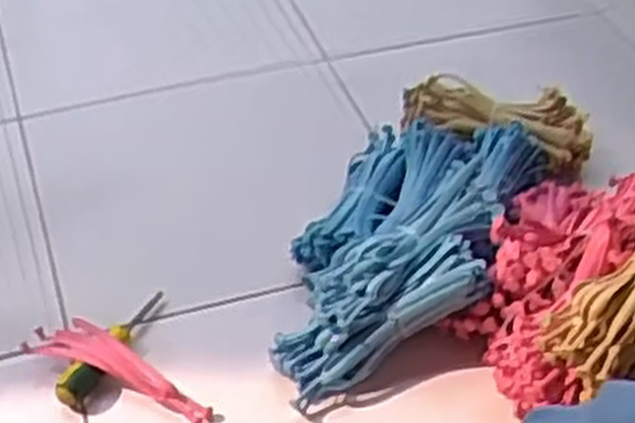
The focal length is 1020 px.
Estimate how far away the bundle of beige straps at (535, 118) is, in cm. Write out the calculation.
Edge pixels: (403, 90), (590, 154)
Actual size ≈ 22.4 cm
Size in the image = √((590 − 403)² + (154 − 90)²) = 198 px
Depth = focal length × actual size / size in the image = 1020 × 22.4 / 198 = 115.4 cm
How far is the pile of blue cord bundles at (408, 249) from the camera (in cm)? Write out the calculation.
Edge pixels: (517, 124), (302, 412)
Actual size ≈ 35.6 cm
Size in the image = √((517 − 302)² + (412 − 124)²) = 359 px
Depth = focal length × actual size / size in the image = 1020 × 35.6 / 359 = 101.1 cm
